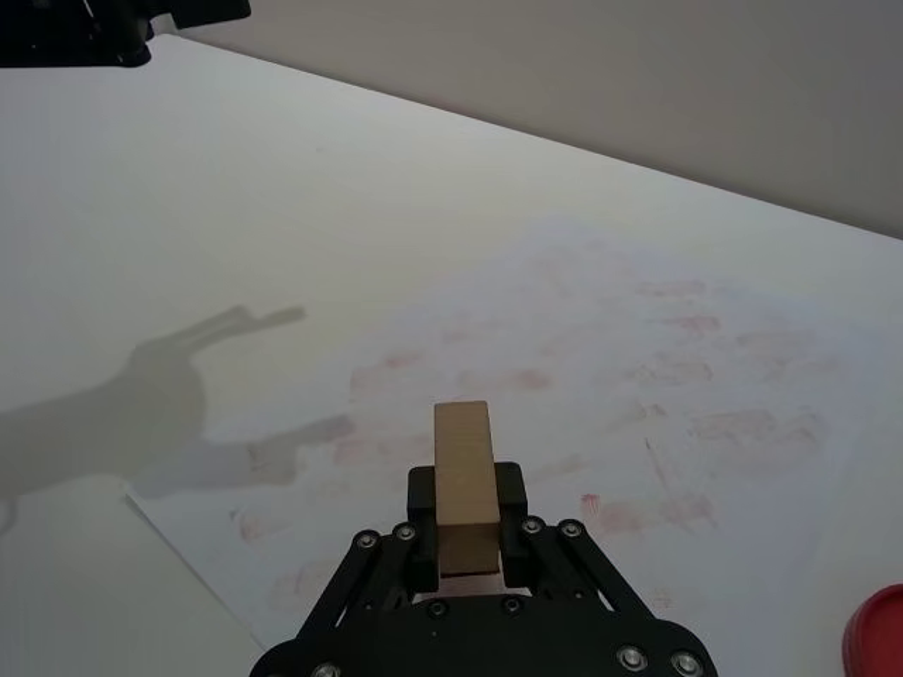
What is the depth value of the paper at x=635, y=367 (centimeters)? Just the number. 26.8
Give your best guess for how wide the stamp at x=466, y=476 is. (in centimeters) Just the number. 1.8
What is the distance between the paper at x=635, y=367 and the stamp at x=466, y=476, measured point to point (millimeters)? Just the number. 135
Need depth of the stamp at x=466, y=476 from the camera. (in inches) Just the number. 6.6
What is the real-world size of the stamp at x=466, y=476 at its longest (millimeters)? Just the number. 53
